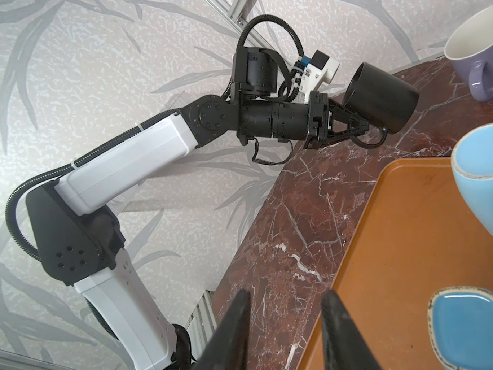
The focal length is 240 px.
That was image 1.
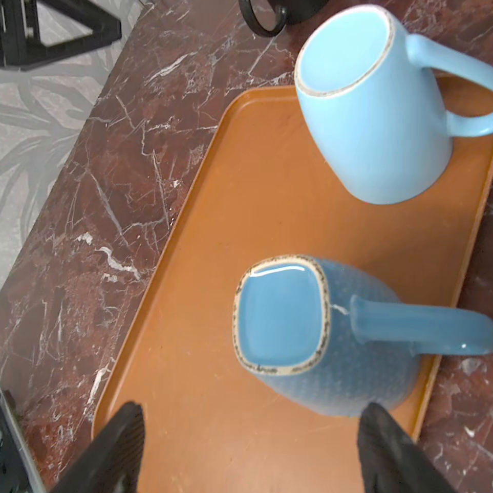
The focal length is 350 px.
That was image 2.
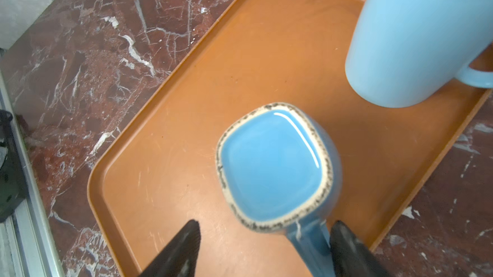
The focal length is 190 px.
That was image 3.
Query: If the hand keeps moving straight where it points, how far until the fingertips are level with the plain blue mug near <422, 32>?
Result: 1.9 inches.
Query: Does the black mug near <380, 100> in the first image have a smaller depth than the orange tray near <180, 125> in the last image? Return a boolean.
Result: False
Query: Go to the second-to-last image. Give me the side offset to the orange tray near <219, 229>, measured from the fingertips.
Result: Left: 0.9 inches.
